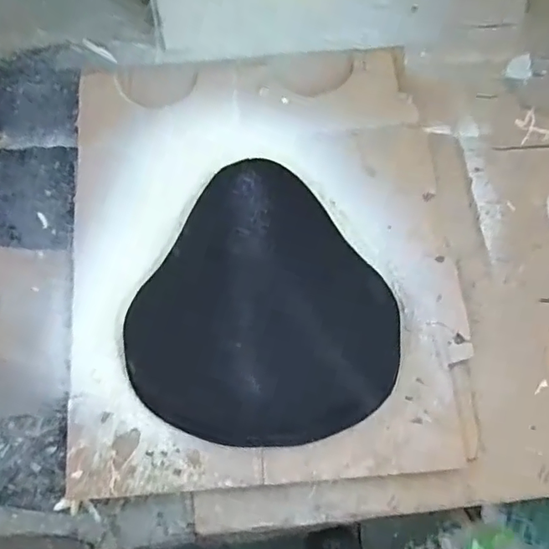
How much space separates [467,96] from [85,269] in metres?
0.677

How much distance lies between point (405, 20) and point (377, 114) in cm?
20.1

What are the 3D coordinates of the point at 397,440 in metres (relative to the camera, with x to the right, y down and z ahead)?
(0.147, 0.199, 0.620)

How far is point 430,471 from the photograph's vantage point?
608 mm

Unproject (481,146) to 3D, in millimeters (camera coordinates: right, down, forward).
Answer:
(318, -197, 797)

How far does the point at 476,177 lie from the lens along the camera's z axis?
0.779 m

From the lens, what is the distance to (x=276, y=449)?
63.7 cm

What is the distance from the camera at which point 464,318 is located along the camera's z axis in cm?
67.9

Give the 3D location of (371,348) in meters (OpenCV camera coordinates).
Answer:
(0.119, 0.091, 0.634)

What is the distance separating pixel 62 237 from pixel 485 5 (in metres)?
0.773

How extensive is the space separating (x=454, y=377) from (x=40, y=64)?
77.9 cm

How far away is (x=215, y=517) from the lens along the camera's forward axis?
2.025ft

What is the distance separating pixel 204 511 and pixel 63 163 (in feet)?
1.734

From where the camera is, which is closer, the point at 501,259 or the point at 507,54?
the point at 501,259

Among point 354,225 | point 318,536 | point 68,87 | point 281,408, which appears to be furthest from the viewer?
point 318,536

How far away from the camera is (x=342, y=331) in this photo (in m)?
0.632

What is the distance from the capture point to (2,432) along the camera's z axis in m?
0.640

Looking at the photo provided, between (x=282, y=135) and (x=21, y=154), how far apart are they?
0.388m

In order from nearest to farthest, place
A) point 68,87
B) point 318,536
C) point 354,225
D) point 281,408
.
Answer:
point 281,408 < point 354,225 < point 68,87 < point 318,536

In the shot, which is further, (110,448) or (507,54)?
(507,54)

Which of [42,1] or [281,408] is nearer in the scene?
[281,408]

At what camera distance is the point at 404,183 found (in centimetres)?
75.7

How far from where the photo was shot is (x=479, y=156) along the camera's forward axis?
0.791 m
